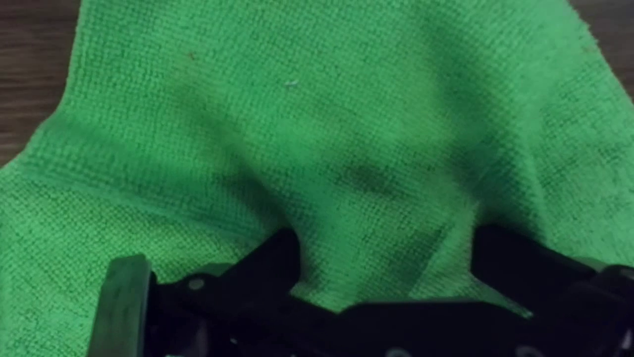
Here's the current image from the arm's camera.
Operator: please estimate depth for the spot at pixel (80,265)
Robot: About 13.1 cm from the camera.
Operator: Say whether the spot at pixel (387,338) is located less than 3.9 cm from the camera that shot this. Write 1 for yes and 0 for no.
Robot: 0
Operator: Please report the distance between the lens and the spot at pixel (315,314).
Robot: Estimated at 8.3 cm.
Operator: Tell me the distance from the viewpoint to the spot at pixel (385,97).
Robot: The depth is 12.6 cm.
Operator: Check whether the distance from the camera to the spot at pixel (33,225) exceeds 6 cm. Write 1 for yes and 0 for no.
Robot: 1
